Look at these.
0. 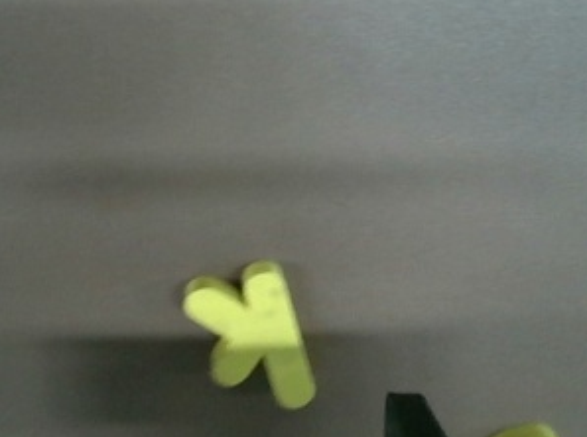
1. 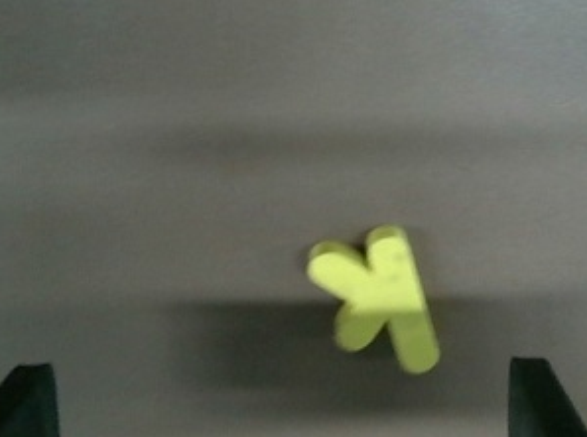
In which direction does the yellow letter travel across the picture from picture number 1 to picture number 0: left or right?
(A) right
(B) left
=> (B)
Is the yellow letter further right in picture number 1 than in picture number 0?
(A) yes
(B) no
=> (A)
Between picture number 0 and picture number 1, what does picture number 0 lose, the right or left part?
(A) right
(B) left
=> (B)
